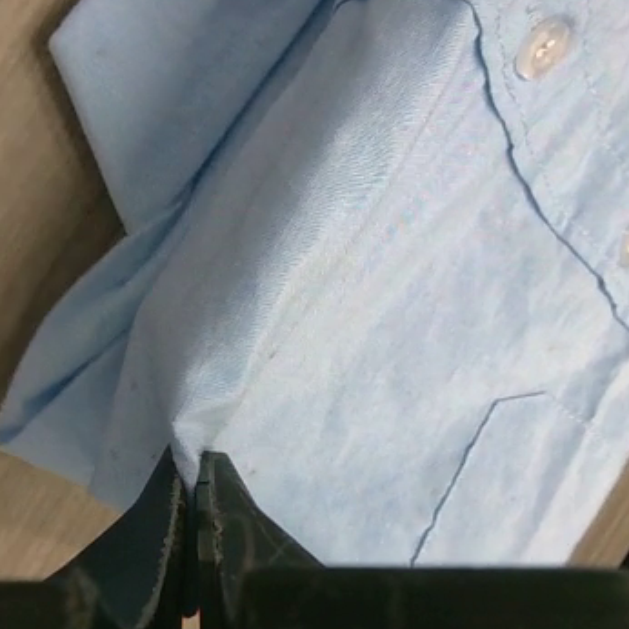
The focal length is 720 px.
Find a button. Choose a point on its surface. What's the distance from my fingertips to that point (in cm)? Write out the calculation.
Where the fingertips would meet: at (196, 460), depth ≈ 14.9 cm
Button: at (540, 48), depth ≈ 16.3 cm
Forward = object depth − fingertip depth = 16.3 − 14.9 = 1.4 cm
Right of the fingertips ≈ 7.9 cm
Down from the fingertips ≈ -9.3 cm
Straight-line distance = √(forward² + right² + down²) = √(1.4² + 7.9² + (-9.3)²) = 12.3 cm
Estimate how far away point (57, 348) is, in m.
0.167
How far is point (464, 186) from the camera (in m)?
0.175
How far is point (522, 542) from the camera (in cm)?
22.2
